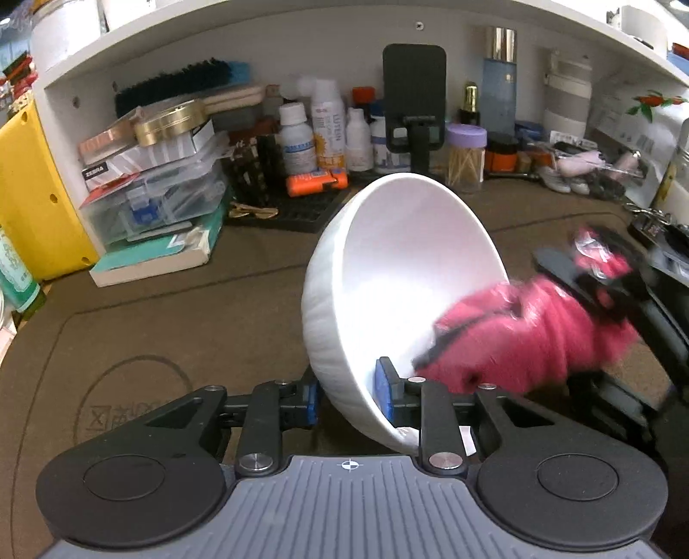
Operator: Could you work out the distance between the black phone stand at 414,102 and the pink cloth at 508,339?
[1] 25.8 centimetres [2] 15.9 centimetres [3] 9.8 centimetres
Robot: 1
Operator: Which is further off, the brown table at 172,310 or the black phone stand at 414,102?
[1] the brown table [2] the black phone stand
Robot: 2
Operator: What is the depth value of the pink cloth at 508,339?
[1] 30.5 centimetres [2] 13.1 centimetres [3] 46.4 centimetres [4] 20.0 centimetres
Robot: 2
Operator: Length of the straight line joining the purple lid at 467,135 and the white shelf at 301,26?
[1] 49.6 centimetres [2] 25.9 centimetres
Robot: 2
Operator: Depth reading at the purple lid at 467,135?
[1] 29.4 centimetres [2] 17.7 centimetres
Robot: 1
Operator: Does the white shelf at 301,26 lie beyond 20 centimetres of the camera?
[1] Yes [2] No
Robot: 1
Operator: Tell me the depth offset from the point at 590,308 to the point at 152,93.
[1] 10.9 centimetres [2] 16.0 centimetres [3] 7.4 centimetres
Robot: 2
Operator: So how far away from us is the point at 536,218 in this picture?
[1] 53.4 centimetres [2] 29.7 centimetres [3] 16.5 centimetres [4] 9.2 centimetres
Robot: 2
